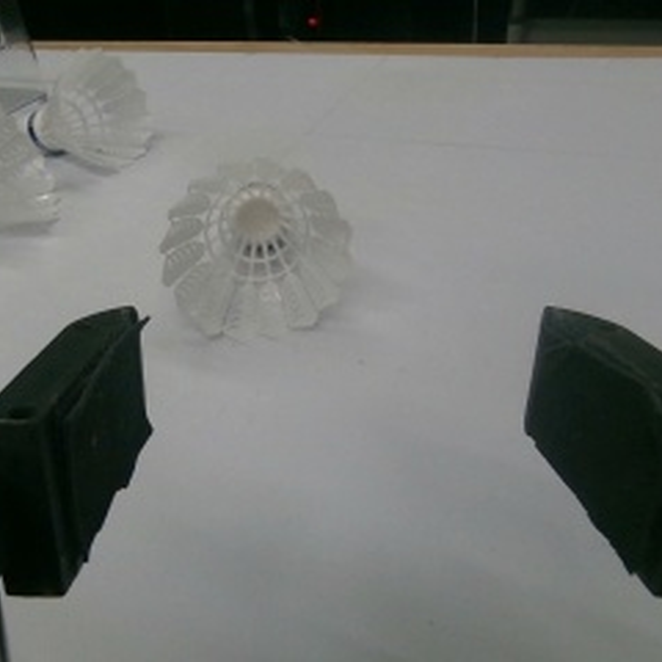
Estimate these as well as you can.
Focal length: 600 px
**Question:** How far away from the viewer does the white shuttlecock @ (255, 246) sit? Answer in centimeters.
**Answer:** Roughly 21.1cm

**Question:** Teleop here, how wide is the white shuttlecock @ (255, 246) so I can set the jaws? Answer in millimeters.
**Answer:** Roughly 62mm

